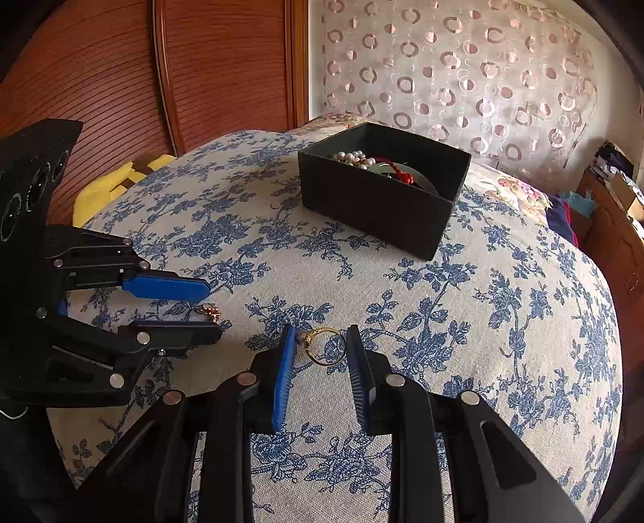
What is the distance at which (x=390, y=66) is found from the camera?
1400 mm

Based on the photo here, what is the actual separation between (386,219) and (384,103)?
6.796 ft

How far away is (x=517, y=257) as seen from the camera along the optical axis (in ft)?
0.61

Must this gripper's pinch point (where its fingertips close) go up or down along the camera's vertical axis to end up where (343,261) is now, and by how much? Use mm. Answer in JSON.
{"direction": "up", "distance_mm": 44}

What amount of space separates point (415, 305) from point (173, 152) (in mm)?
1005

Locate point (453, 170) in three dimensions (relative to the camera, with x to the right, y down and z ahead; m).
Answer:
(0.140, -0.106, 0.219)

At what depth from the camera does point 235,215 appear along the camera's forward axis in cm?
22.5

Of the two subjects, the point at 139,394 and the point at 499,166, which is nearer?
the point at 139,394

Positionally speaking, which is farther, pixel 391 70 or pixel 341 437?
pixel 391 70

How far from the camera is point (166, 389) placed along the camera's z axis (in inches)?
4.63

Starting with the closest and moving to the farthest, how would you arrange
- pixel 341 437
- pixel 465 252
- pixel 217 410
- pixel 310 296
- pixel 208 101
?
pixel 217 410, pixel 341 437, pixel 310 296, pixel 465 252, pixel 208 101

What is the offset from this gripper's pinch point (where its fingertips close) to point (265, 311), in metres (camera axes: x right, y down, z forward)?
(-0.036, -0.010, 0.027)

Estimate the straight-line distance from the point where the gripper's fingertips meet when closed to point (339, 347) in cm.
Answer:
1.6

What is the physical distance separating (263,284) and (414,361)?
0.368ft

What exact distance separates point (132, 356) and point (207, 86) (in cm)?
105.2

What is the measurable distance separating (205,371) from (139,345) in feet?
0.16

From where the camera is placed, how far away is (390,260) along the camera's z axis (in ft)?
0.60

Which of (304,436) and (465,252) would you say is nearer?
(304,436)

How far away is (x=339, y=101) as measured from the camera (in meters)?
1.85

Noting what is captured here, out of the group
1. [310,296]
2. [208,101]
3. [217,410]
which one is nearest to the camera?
[217,410]

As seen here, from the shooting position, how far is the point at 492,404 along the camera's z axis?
0.352 feet

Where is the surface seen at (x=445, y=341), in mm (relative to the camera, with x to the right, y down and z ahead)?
(79, 44, 139)

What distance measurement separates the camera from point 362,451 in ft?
0.33

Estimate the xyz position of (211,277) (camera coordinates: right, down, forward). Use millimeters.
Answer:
(-83, 5, 175)

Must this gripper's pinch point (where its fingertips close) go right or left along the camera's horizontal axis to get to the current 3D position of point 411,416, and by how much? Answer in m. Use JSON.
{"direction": "right", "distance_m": 0.025}

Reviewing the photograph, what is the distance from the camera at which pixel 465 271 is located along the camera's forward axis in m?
0.18

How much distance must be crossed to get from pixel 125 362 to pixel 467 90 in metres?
2.14
